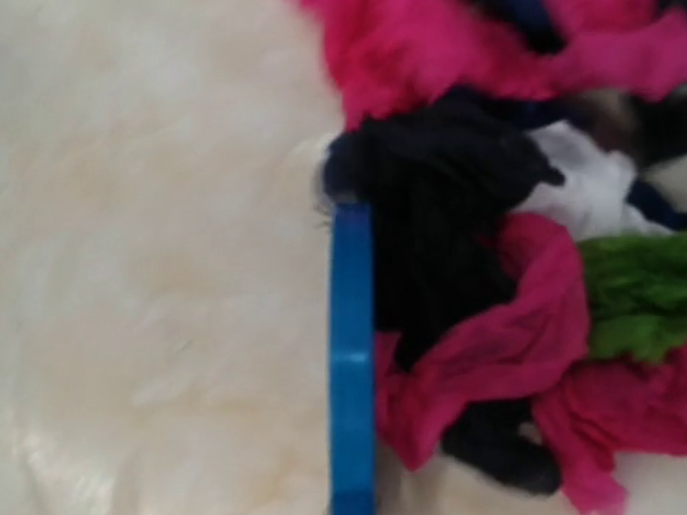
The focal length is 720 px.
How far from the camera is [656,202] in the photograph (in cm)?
19.7

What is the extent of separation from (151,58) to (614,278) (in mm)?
161

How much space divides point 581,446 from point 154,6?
19.5cm

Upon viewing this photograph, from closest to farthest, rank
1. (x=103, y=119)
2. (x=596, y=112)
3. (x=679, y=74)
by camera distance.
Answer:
(x=679, y=74)
(x=596, y=112)
(x=103, y=119)

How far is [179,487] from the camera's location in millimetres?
220

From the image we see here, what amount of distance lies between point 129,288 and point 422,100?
11.1cm

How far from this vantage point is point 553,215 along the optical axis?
0.18 metres

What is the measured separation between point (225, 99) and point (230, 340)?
0.253 feet

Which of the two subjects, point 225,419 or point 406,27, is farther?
point 225,419

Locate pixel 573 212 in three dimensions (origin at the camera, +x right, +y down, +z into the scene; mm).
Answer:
(61, -12, 185)

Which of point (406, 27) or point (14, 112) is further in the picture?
point (14, 112)

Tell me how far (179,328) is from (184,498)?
0.179 feet

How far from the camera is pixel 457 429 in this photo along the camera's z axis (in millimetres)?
190

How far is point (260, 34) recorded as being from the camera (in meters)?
0.23

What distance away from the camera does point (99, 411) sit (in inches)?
8.86

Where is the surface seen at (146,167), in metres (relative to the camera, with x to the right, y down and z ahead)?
(-0.064, -0.030, 0.229)

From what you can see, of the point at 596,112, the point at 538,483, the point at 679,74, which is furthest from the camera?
the point at 596,112

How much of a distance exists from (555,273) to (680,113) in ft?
0.26

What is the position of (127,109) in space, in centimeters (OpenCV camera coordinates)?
(-7.2, -4.9, 23.2)

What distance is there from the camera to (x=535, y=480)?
0.19m

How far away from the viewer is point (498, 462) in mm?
189

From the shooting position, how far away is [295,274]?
0.723 ft

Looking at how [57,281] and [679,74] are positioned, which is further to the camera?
[57,281]
